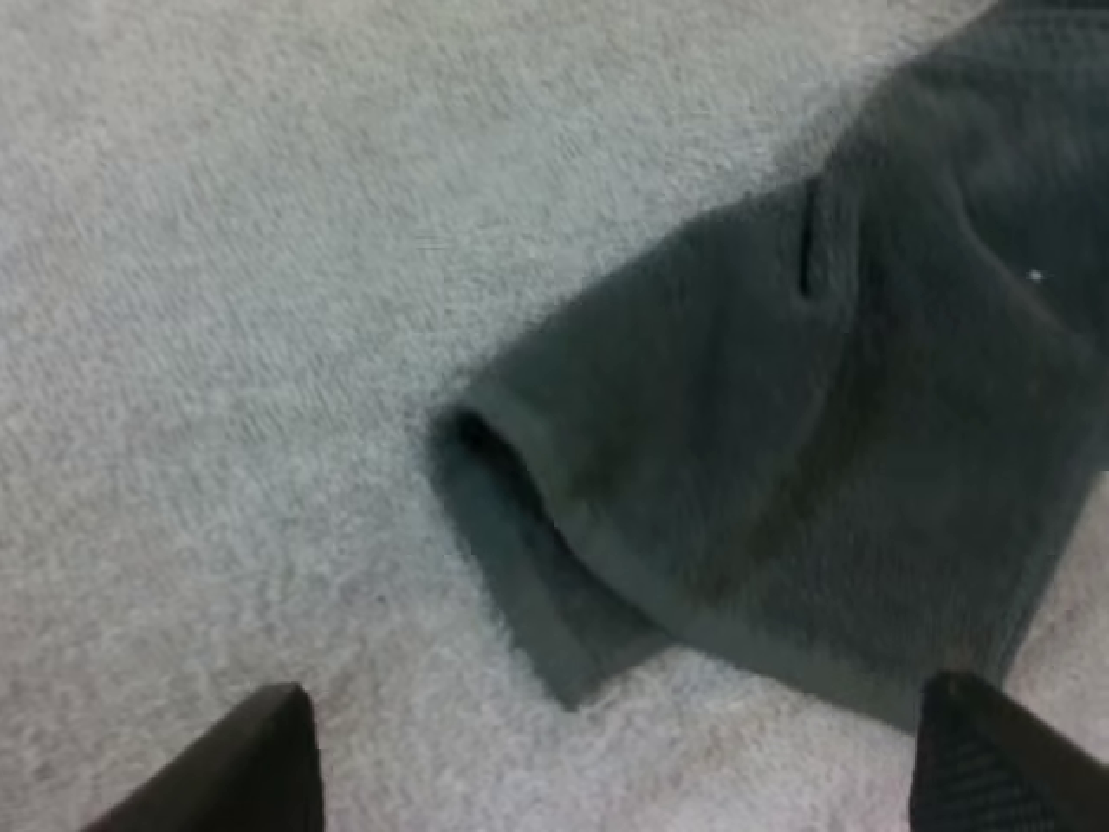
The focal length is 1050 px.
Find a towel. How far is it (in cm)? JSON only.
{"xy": [799, 451], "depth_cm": 27.1}
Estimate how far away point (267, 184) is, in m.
0.271
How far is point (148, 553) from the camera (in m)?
0.250
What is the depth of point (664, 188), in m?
0.304
